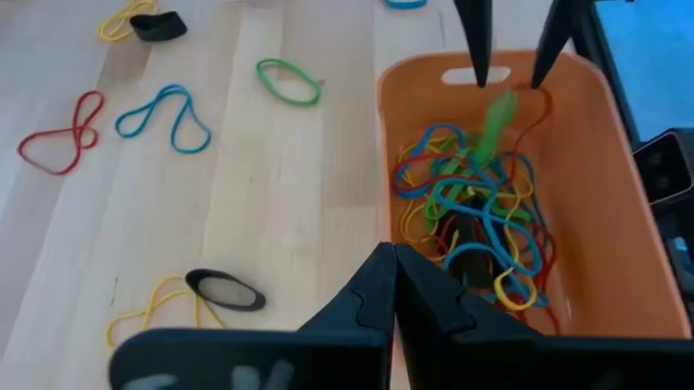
Tell me the distance from the viewpoint to the spot at pixel column 29, row 95. Use centimeters. Format: JSON -> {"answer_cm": 35.3}
How far back from the lens is the spot at pixel column 356, row 56? Use centimeters. Format: JSON -> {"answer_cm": 34.2}
How much further from the camera does the spot at pixel column 235, row 28 appear to be than the spot at pixel column 645, row 258? Use centimeters. Format: JSON -> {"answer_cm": 18.4}
distance from camera to the spot at pixel column 118, row 235? Use centimeters. Format: JSON -> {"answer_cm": 29.0}
Find the distance between the spot at pixel column 342, row 173 and the camera. Use centimeters. Format: JSON -> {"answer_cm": 29.7}
Range to the spot at pixel column 598, row 15? Use centimeters. Format: JSON -> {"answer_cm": 34.4}
dist the spot at pixel column 356, row 56 to the spot at pixel column 118, row 235? Use centimeters. Format: JSON -> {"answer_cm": 26.6}
